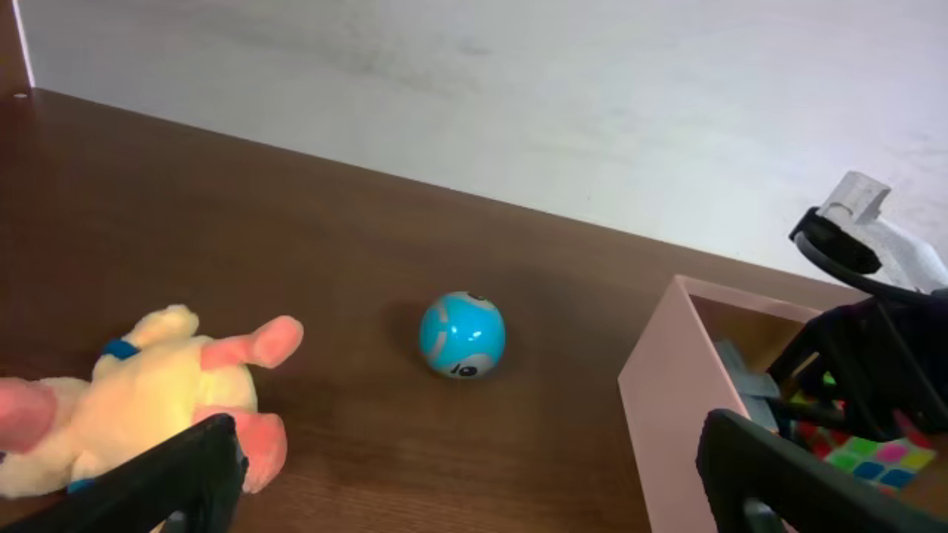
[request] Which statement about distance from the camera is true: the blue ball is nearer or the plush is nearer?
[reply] the plush is nearer
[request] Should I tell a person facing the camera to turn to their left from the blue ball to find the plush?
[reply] no
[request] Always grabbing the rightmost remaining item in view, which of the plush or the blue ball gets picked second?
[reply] the plush
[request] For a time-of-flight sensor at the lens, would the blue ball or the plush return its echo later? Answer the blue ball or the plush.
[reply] the blue ball
